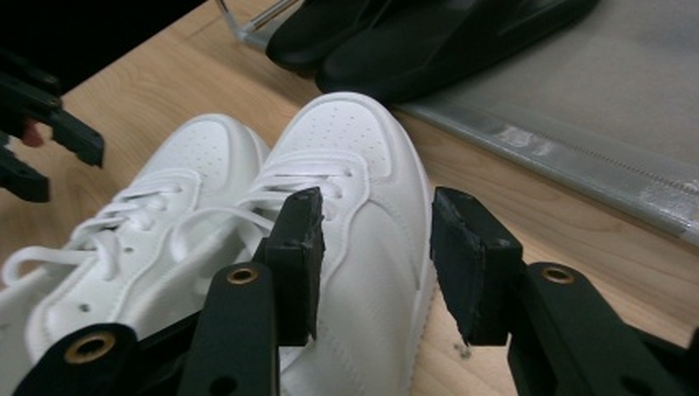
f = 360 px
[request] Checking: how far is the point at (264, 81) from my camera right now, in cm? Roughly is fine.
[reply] approximately 36 cm
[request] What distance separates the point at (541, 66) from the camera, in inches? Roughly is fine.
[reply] approximately 11 in
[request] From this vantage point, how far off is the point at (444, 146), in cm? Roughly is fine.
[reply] approximately 25 cm
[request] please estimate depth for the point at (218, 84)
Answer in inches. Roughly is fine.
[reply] approximately 15 in
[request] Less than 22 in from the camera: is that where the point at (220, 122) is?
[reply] yes
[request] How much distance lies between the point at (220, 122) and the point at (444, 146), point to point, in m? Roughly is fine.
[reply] approximately 0.16 m
